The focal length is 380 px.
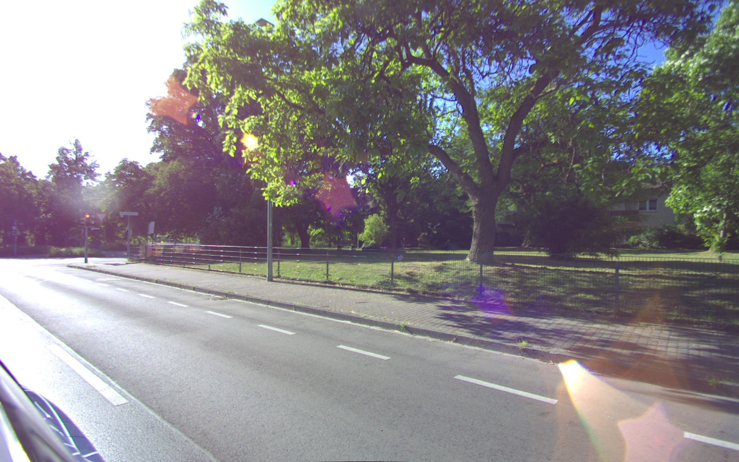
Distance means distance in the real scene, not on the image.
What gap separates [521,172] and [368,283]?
207 inches

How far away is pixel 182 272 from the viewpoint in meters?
17.9

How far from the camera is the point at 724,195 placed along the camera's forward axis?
15519 mm

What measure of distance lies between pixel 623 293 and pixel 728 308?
1.64 m

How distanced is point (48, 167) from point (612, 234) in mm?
61901

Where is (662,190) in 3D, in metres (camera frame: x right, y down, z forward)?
(6.40, -0.81, 8.23)

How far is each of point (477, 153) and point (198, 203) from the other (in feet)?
65.8

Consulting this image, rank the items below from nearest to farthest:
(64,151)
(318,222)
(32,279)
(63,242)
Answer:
1. (32,279)
2. (318,222)
3. (64,151)
4. (63,242)

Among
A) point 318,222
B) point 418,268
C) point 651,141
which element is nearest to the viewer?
point 651,141

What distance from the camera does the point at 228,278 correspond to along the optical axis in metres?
15.1

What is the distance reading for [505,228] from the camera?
47.6 m

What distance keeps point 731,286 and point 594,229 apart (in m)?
7.47

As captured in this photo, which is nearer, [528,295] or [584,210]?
[528,295]

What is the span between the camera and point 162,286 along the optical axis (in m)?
13.3

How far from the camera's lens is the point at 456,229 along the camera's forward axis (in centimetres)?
3406

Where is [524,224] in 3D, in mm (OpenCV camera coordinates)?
(7657, -258, 18332)

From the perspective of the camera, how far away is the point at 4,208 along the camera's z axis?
157 ft

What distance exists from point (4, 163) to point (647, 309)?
78.4 m

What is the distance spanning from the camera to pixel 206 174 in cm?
2474

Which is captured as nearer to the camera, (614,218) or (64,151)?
(614,218)

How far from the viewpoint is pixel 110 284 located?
14.2 meters

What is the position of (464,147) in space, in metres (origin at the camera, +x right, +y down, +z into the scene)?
(3.46, -2.74, 13.17)

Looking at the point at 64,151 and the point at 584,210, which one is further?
the point at 64,151
